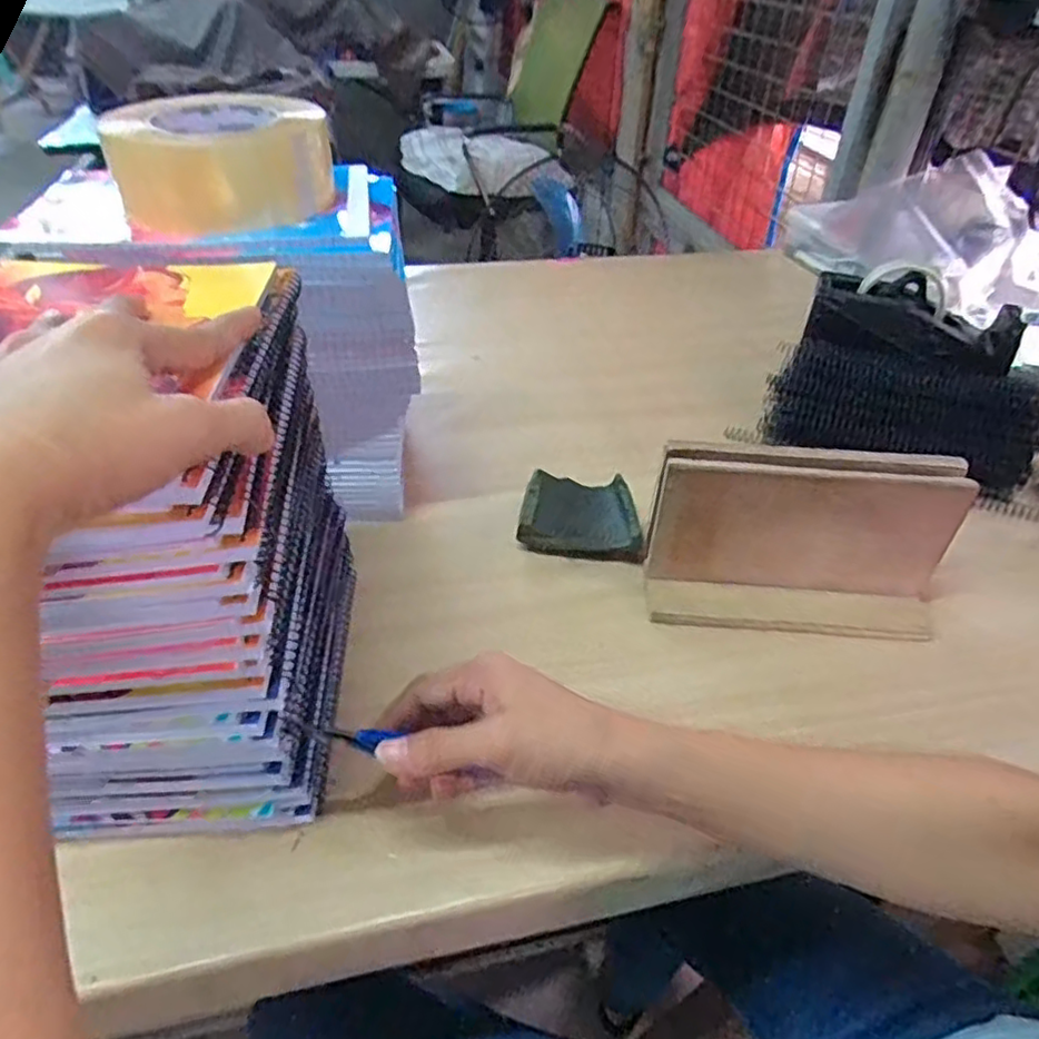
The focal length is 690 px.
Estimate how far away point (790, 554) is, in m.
0.44
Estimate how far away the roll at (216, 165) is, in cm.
44.2
